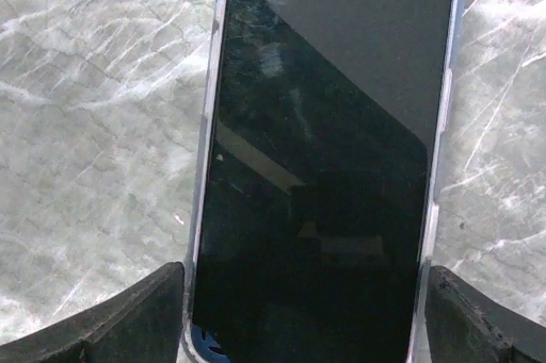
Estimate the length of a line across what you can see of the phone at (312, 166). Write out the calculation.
Physical span ≈ 7.6 cm
Edges: (199, 154), (436, 181)
Apparent span = sqrt((436 - 199)^2 + (181 - 154)^2) = 239 px
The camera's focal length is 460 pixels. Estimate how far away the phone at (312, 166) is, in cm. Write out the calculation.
Depth = focal length * physical span / apparent span = 460 * 7.6 / 239 = 14.6 cm
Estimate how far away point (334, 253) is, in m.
0.145
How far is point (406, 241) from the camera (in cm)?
14.5
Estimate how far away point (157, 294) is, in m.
0.116
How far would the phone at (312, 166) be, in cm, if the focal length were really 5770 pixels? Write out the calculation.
Depth = focal length * physical span / apparent span = 5770 * 7.6 / 239 = 183.5 cm
